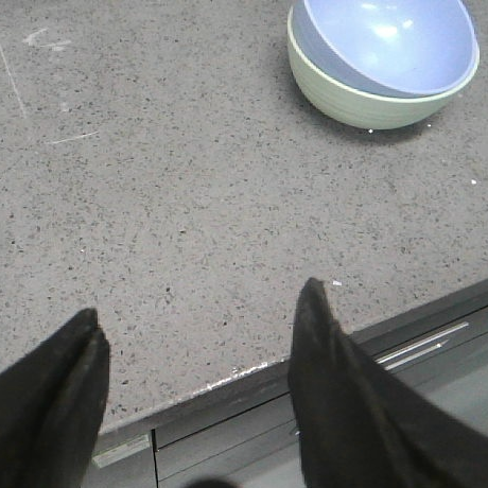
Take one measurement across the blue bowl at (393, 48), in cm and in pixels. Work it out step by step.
Physical span ~ 12.1 cm
Edges: (301, 48), (477, 48)
Apparent span = 477 - 301 = 176 px
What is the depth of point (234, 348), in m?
0.292
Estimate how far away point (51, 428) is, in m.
0.083
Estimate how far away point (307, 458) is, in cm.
10.5
